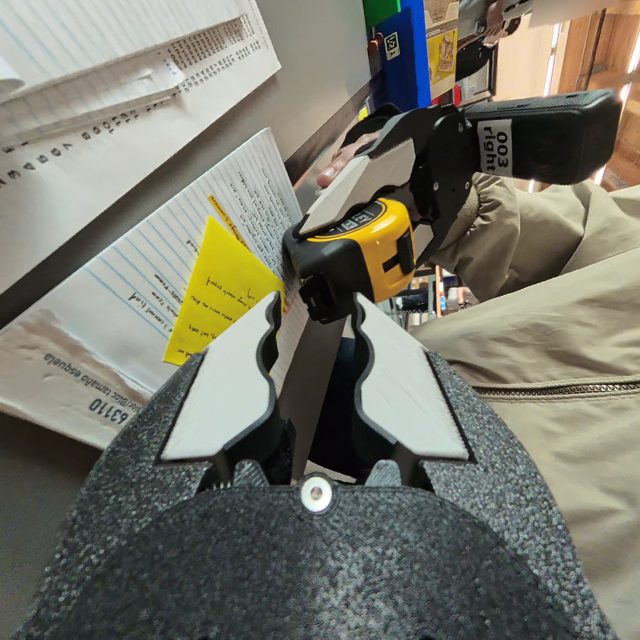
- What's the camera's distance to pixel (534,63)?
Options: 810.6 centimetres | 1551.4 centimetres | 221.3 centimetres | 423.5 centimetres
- 423.5 centimetres
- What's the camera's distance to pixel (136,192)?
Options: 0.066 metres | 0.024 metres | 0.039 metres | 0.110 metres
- 0.110 metres
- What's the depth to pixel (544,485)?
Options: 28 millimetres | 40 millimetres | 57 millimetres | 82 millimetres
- 57 millimetres
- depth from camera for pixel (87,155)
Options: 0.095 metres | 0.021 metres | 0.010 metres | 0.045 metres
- 0.095 metres
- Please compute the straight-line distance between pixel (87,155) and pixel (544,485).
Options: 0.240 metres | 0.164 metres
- 0.164 metres
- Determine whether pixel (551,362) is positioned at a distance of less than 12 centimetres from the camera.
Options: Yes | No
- No
